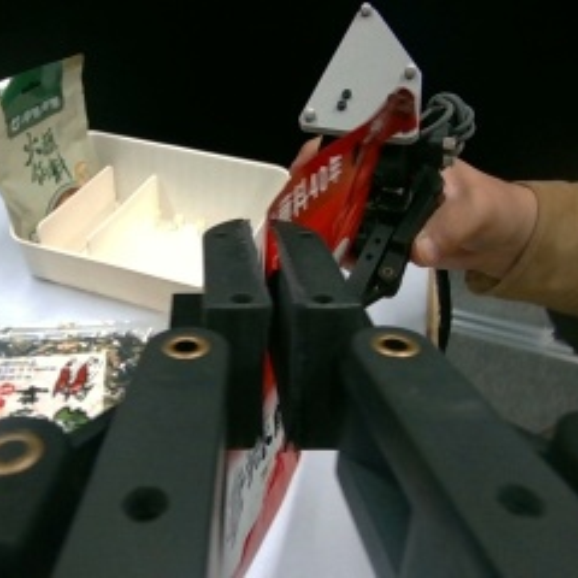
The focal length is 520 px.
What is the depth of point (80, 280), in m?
0.467
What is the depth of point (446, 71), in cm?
89.8
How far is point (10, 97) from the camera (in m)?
0.423
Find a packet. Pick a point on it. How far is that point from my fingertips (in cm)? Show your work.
Where the fingertips would meet: pixel (246, 266), depth ≈ 10.8 cm
Packet: pixel (22, 114), depth ≈ 44.0 cm
Ahead = object depth - fingertip depth = 44.0 - 10.8 = 33.2 cm
Right of the fingertips ≈ -17.4 cm
Down from the fingertips ≈ -14.3 cm
Distance = √(ahead² + right² + down²) = √(33.2² + (-17.4)² + (-14.3)²) = 40.1 cm
